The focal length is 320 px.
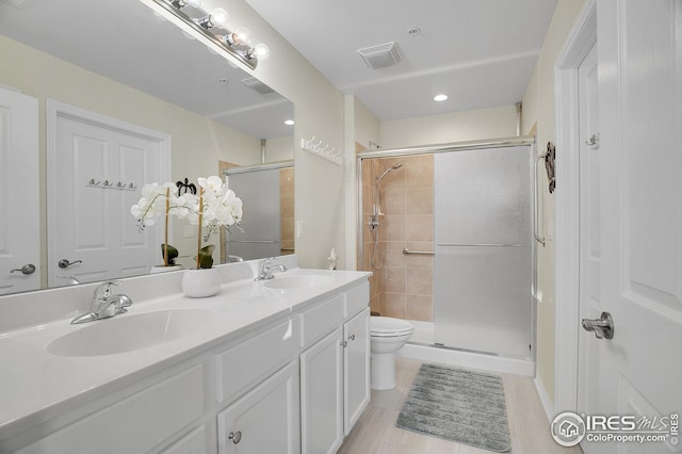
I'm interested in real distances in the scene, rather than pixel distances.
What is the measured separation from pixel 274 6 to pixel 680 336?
2.19m

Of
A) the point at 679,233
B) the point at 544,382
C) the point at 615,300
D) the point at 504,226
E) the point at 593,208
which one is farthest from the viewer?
the point at 504,226

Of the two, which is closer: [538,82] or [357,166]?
[538,82]

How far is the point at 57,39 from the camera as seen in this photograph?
3.40 feet

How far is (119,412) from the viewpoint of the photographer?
2.07 ft

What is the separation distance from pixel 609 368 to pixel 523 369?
2.05 meters

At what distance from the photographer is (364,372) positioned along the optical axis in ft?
6.36

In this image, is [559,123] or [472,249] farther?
[472,249]

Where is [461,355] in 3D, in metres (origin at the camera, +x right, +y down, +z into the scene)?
(1.04, 1.10, 2.76)

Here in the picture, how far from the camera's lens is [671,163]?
583 millimetres

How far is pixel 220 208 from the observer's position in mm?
1436

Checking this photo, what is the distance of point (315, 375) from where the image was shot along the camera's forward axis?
1.38m

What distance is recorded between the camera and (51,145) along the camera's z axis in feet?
3.31

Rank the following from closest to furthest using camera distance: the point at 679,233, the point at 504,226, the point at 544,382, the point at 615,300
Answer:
the point at 679,233 → the point at 615,300 → the point at 544,382 → the point at 504,226

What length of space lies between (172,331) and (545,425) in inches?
83.6

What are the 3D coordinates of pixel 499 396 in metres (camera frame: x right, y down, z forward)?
(1.09, 1.18, 2.23)

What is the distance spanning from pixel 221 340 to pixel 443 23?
7.16 ft

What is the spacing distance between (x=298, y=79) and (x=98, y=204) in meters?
1.63

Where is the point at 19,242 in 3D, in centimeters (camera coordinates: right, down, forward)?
(-95, 5, 95)

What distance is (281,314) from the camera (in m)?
1.14

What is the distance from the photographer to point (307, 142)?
7.66 ft

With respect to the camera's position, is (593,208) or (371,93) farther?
(371,93)

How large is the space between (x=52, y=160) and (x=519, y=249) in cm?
291
